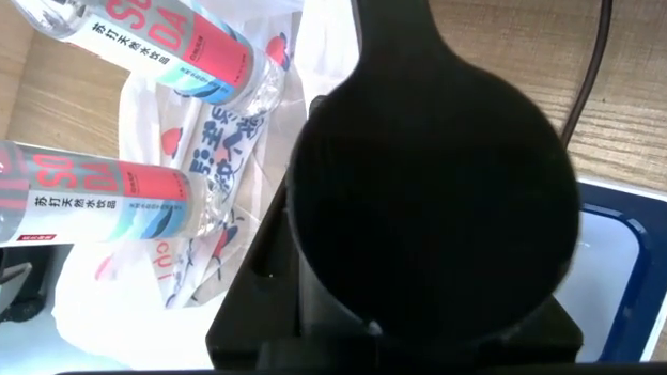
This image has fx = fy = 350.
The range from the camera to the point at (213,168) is 32.6 centimetres.
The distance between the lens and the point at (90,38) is 17.7 centimetres.
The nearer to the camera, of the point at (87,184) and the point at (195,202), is the point at (87,184).
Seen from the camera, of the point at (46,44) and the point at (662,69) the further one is the point at (46,44).
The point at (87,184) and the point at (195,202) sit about 8.2 centimetres from each other.
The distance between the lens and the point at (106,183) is 21.5 centimetres.
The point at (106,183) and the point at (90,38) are 8.4 centimetres apart.
